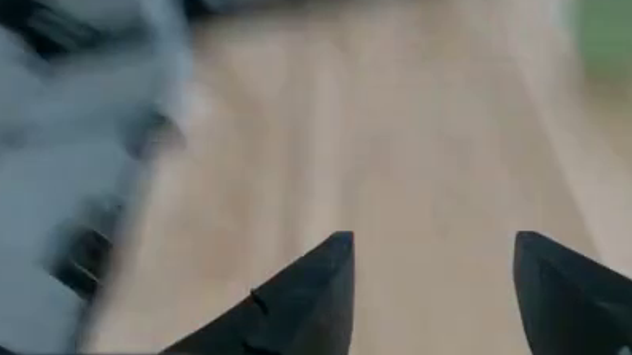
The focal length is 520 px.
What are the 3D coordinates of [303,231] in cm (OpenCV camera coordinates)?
(-0.9, 4.7, 45.5)

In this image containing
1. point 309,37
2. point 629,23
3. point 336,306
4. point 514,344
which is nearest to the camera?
point 336,306

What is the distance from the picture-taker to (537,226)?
1.254 feet

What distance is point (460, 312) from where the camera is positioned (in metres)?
0.361

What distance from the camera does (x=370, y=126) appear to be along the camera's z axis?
51.4 centimetres

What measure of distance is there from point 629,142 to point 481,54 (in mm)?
187

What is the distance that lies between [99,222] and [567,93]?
46.0 cm

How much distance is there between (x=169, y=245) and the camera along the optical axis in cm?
49.7

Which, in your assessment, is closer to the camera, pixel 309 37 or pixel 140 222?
pixel 140 222

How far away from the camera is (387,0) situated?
65.8 cm

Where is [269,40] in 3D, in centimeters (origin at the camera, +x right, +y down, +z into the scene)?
(-5.8, -17.9, 68.2)

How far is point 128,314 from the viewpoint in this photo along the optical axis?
18.14 inches

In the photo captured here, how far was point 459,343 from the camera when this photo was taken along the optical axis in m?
0.348

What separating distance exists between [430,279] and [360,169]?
135 millimetres

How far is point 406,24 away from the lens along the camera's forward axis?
610 millimetres

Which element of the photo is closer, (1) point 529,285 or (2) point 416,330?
(1) point 529,285

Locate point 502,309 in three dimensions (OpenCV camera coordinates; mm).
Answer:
(131, 93, 352)

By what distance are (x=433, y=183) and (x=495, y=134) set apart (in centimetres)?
7.8

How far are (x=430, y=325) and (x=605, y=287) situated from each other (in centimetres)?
30.5

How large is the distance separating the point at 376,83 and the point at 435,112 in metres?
0.085

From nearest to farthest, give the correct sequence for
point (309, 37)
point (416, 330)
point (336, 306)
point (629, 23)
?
point (336, 306) → point (416, 330) → point (629, 23) → point (309, 37)

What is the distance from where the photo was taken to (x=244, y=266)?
0.452 metres

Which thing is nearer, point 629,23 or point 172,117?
point 629,23
